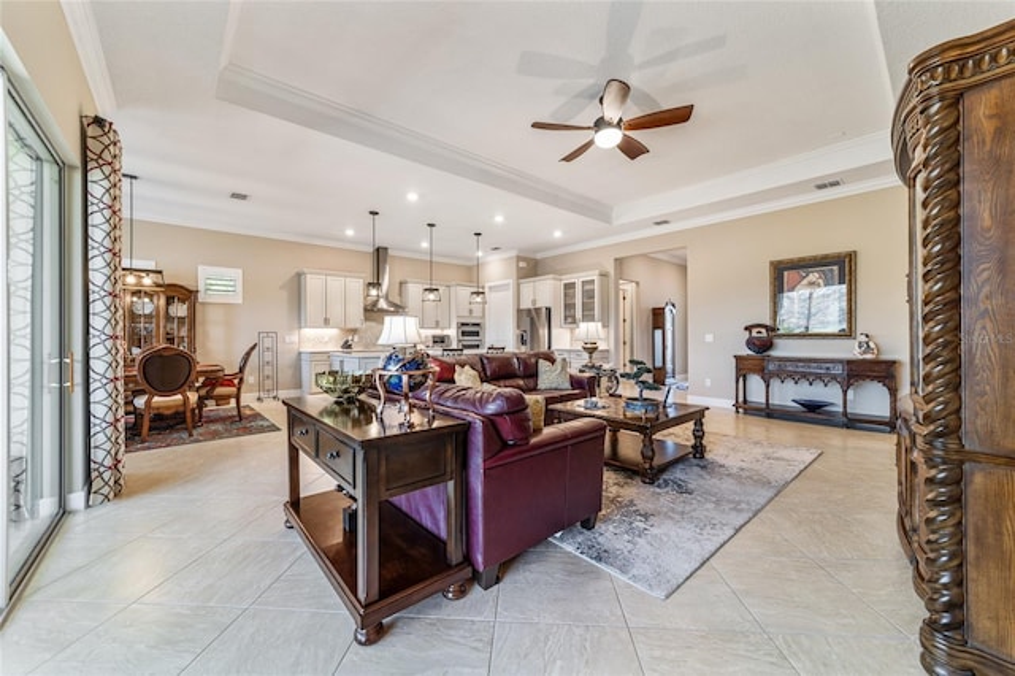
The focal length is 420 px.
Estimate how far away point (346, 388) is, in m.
2.166
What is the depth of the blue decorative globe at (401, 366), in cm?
191.8
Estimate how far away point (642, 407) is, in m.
3.615
